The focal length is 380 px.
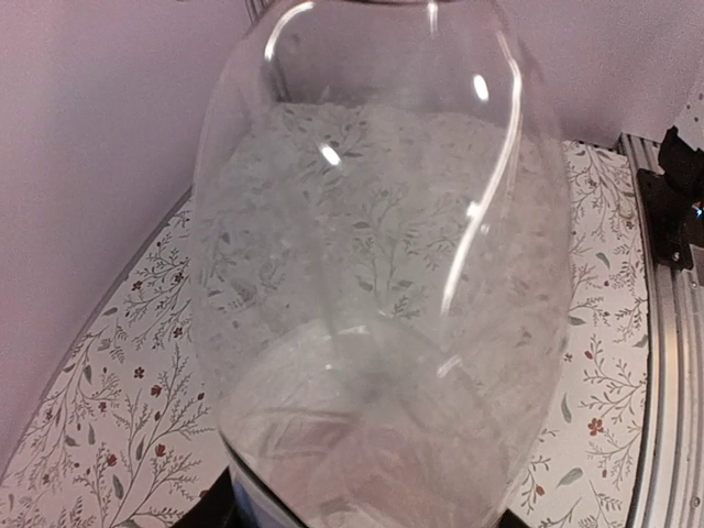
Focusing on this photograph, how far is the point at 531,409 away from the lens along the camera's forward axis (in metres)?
0.319

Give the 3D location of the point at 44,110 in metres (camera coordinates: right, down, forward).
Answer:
(-0.394, -0.192, 0.349)

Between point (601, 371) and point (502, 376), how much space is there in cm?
11.3

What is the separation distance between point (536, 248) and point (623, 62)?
39.8cm

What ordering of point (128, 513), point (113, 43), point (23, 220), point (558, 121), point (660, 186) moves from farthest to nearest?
1. point (558, 121)
2. point (660, 186)
3. point (113, 43)
4. point (23, 220)
5. point (128, 513)

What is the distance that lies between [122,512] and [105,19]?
0.634 m

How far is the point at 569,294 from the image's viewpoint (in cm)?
38.8

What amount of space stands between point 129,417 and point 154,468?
75mm

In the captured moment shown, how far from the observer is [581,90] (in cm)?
53.6

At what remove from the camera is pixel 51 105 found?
356mm

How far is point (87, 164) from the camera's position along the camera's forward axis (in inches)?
17.17

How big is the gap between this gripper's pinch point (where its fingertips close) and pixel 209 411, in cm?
33.2

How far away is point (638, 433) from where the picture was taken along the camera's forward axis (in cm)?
27.2

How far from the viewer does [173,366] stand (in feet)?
1.331

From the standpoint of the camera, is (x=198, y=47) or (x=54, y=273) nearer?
(x=54, y=273)

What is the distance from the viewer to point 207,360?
40.2 cm

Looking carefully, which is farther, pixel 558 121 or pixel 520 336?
pixel 558 121

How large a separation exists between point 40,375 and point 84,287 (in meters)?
0.154

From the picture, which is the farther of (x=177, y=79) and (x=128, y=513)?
(x=177, y=79)

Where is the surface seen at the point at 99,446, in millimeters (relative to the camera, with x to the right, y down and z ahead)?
(-302, 227, 347)

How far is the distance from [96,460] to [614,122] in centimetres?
96.8

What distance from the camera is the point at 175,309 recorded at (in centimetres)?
45.9

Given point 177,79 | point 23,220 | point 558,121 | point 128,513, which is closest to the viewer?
point 128,513

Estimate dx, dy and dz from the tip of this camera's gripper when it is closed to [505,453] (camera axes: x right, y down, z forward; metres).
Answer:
(0.147, 0.130, 0.205)

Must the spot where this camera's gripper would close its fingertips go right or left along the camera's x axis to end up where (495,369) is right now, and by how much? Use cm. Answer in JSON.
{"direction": "right", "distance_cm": 15.0}

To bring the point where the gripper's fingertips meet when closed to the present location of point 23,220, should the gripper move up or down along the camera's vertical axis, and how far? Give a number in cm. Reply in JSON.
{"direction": "up", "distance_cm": 10.2}

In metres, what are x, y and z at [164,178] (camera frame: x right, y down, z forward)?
(-0.314, -0.137, 0.579)
